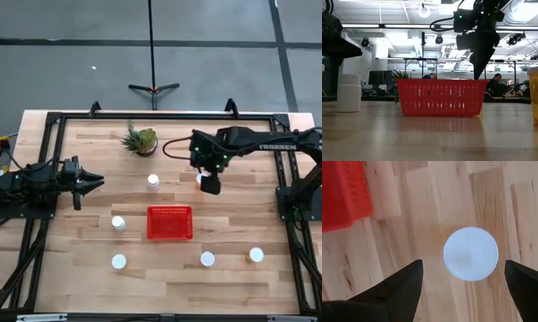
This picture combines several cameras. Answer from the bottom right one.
the basket located at (323, 194) ahead of fingertips along the gripper's pointing direction = 0.117 m
left or right from the jaws to the basket located at (323, 194) = left
